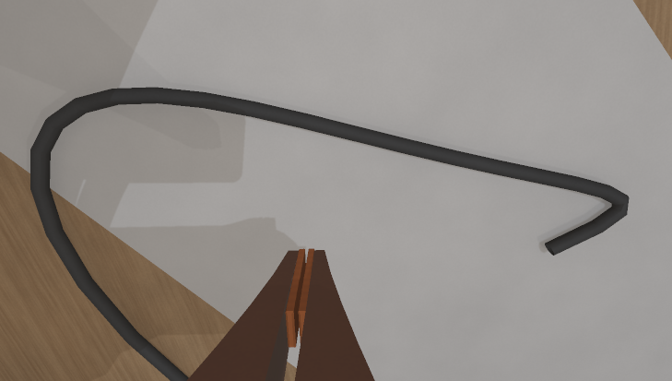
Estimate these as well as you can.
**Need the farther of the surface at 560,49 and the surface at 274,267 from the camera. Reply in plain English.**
Farther: the surface at 274,267

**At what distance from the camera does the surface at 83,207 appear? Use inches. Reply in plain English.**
6.1 inches, roughly.

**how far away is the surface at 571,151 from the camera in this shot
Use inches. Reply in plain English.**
5.9 inches from the camera.

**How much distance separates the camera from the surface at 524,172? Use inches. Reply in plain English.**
Close to 5.7 inches.

